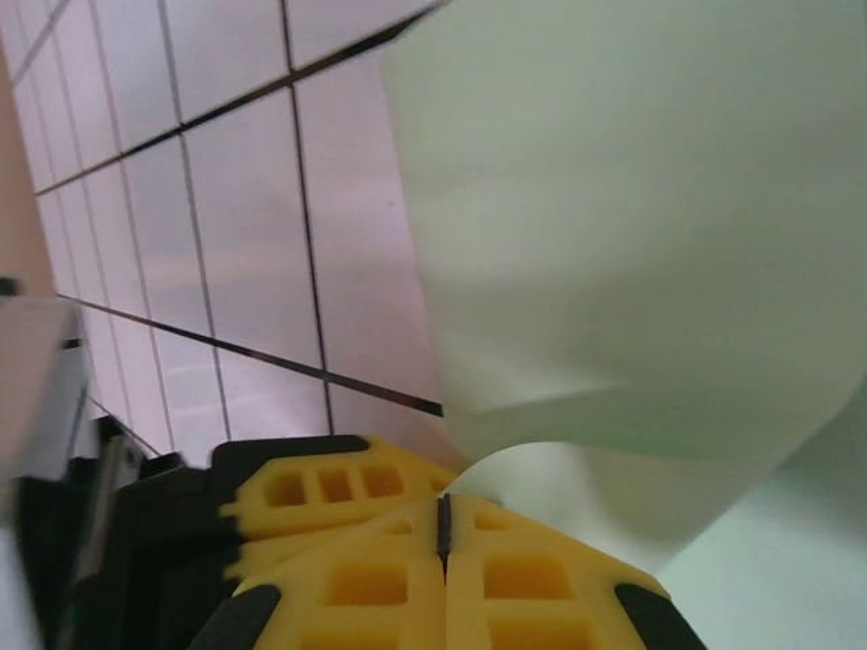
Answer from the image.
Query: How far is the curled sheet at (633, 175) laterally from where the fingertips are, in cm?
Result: right 3.5 cm
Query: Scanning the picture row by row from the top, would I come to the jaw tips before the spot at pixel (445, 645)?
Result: yes
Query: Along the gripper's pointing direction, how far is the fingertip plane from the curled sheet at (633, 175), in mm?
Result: approx. 33 mm
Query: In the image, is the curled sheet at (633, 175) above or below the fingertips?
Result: above
